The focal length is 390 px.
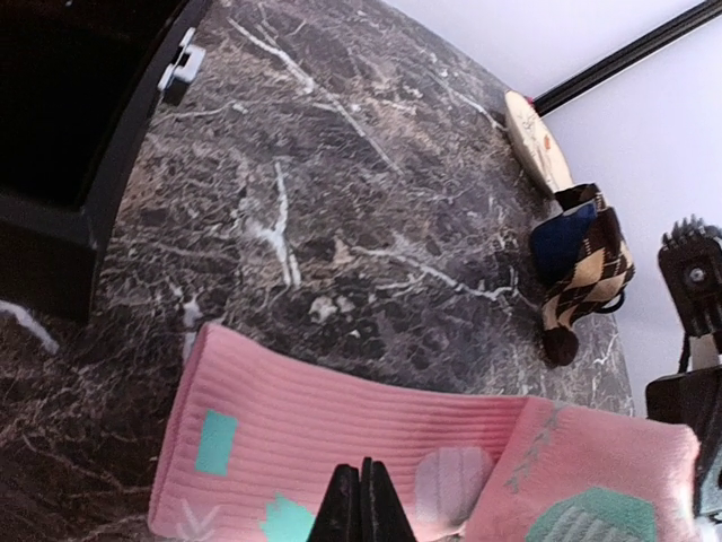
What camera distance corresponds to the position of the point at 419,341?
0.228 metres

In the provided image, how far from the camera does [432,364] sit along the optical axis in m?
0.229

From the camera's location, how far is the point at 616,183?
629 millimetres

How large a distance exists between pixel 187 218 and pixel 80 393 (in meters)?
0.087

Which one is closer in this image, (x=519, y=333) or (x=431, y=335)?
(x=431, y=335)

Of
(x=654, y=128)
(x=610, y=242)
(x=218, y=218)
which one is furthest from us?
(x=654, y=128)

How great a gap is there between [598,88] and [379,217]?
73.4 centimetres

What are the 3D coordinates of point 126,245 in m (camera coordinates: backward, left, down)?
(-0.139, 0.091, -0.011)

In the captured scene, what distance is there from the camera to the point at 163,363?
13.5 centimetres

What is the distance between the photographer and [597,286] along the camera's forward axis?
331mm

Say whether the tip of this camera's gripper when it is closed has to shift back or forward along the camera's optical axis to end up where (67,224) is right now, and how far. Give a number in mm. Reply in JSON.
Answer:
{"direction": "back", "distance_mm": 28}

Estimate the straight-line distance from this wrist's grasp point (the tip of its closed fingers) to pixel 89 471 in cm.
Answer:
9.6

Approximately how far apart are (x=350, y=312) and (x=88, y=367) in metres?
0.129

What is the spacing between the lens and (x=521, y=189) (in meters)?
0.437

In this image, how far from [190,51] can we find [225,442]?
0.134 m

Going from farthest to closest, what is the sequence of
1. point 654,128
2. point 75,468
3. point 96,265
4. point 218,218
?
1. point 654,128
2. point 218,218
3. point 75,468
4. point 96,265

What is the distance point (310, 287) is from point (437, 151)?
199 mm

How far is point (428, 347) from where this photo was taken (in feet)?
0.760

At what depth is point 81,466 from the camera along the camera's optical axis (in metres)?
0.101

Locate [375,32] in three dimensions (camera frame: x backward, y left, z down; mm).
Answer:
(-344, -24, -246)

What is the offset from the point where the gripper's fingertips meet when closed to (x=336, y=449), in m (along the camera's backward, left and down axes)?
(-0.073, 0.009, 0.029)

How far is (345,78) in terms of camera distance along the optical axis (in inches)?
10.93

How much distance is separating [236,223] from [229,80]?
95 mm

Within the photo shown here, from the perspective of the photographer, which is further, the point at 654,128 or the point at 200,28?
the point at 654,128

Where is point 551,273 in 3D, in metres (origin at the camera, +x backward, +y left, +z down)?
(-0.369, -0.209, 0.001)

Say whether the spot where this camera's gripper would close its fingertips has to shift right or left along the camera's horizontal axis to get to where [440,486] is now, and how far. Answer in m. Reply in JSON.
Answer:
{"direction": "right", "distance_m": 0.044}

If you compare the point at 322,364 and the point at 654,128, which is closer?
the point at 322,364
